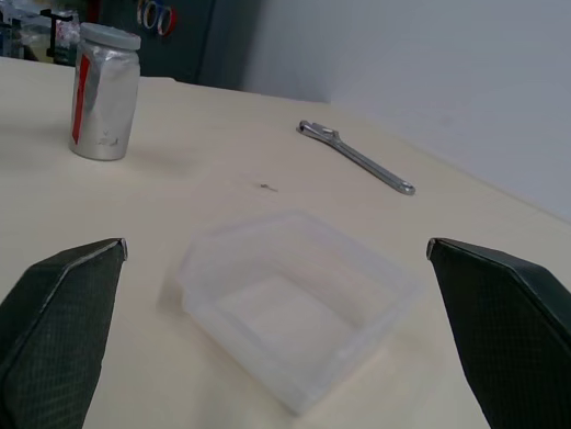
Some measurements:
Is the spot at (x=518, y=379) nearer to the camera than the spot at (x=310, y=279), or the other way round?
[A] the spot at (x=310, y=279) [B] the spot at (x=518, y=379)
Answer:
[B]
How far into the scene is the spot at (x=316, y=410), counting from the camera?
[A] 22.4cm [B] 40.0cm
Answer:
[A]
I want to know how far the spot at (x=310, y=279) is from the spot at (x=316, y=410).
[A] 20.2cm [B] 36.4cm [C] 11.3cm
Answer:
[C]
